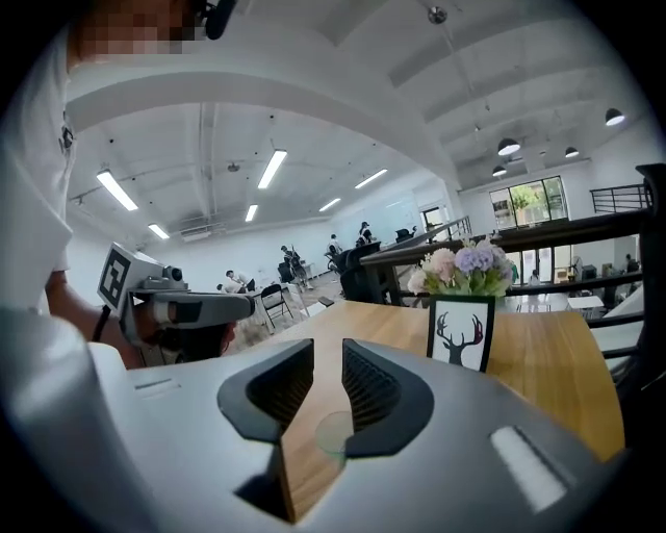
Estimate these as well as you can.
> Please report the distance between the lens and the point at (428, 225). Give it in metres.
It's 4.57 meters away.
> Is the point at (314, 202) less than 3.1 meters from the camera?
No.
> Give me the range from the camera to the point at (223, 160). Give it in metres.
Its depth is about 2.48 meters.
